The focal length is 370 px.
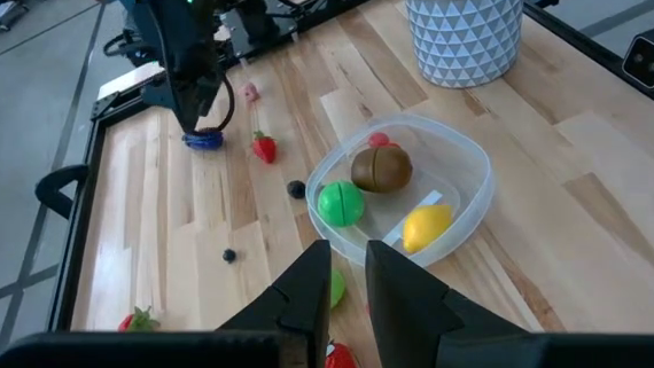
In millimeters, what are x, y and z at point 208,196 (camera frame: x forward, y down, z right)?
(516, 18, -166)

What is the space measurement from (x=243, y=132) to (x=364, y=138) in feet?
0.655

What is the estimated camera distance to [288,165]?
50.3cm

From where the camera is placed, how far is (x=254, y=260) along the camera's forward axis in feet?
1.402

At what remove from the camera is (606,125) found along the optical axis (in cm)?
39.0

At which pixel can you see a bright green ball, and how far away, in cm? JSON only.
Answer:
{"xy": [341, 203], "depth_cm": 37.4}

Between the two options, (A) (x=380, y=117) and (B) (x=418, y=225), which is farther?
(A) (x=380, y=117)

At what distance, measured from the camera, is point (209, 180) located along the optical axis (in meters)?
0.535

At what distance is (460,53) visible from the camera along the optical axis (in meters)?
0.442

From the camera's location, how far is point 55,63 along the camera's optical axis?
11.440 ft

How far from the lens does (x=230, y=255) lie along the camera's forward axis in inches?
17.23

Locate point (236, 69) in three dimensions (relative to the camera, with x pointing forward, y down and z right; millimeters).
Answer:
(694, -213, -168)

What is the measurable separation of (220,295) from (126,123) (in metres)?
0.465

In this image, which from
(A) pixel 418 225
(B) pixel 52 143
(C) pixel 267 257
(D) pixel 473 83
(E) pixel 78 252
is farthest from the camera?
(B) pixel 52 143

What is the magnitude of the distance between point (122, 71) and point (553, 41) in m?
3.198

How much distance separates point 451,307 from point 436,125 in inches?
16.25

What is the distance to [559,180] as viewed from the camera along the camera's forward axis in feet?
1.215

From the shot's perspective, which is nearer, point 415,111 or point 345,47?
point 415,111
